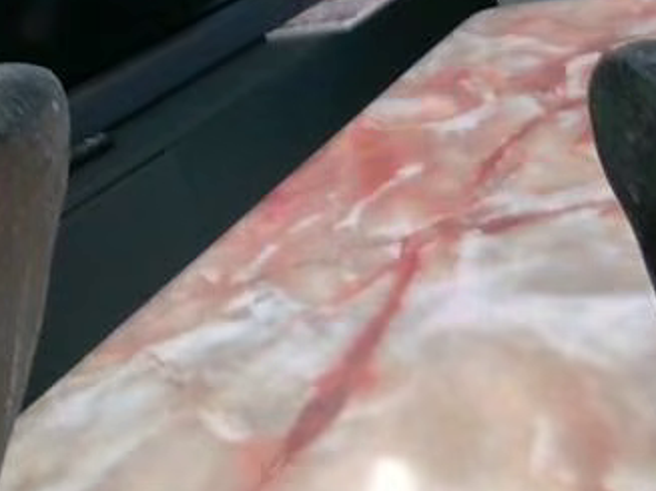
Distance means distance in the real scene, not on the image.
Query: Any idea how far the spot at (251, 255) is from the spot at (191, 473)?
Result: ~16.5 cm.
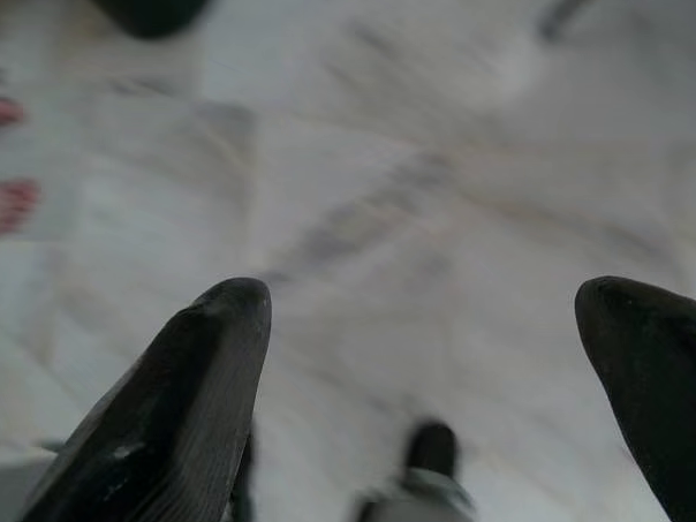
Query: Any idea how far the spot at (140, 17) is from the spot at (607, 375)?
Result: ~96.6 cm.
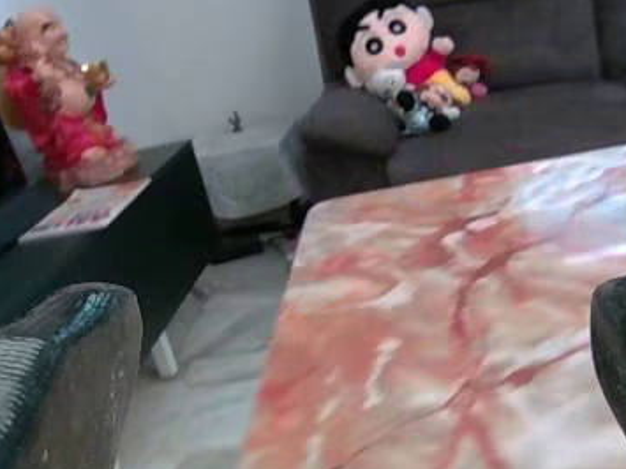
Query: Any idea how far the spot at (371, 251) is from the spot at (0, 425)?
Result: ~60.0 cm.
